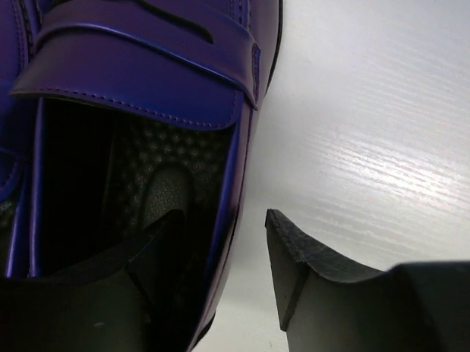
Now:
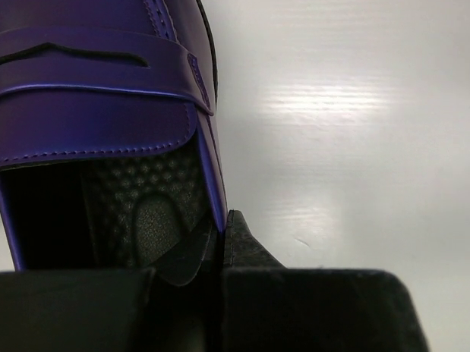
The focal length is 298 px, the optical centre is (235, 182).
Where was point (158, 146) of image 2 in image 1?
moved
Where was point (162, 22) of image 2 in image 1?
moved
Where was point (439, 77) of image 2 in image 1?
out of view
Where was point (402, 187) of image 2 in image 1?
out of view
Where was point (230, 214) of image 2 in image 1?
on the gripper
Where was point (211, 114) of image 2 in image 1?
moved
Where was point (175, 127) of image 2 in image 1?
moved
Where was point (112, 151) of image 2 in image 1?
moved
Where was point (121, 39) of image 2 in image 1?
moved
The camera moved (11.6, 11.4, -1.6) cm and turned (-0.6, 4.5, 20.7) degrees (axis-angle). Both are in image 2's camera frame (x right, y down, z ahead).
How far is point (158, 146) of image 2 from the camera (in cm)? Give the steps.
Match in image 1: it moved, so can't triangulate
Depth by eye: about 10.5 cm
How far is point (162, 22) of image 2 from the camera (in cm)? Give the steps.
Match in image 1: it moved, so can't triangulate
Depth by eye: about 12.2 cm
